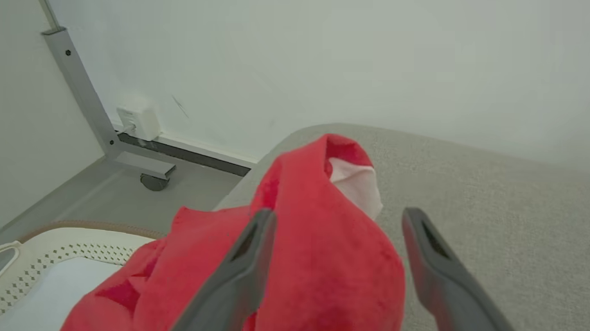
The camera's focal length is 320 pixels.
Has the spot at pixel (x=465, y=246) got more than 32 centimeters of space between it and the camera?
no

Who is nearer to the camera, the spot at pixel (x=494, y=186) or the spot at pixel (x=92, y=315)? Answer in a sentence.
The spot at pixel (x=92, y=315) is closest.

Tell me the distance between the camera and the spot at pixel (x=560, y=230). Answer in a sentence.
The depth is 22.7 centimeters.

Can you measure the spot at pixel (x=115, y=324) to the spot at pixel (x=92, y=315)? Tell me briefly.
Approximately 1.9 centimeters.

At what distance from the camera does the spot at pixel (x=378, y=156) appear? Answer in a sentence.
It's 32.9 centimeters away.

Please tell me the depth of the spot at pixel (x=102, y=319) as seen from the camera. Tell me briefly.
Looks like 19.4 centimeters.

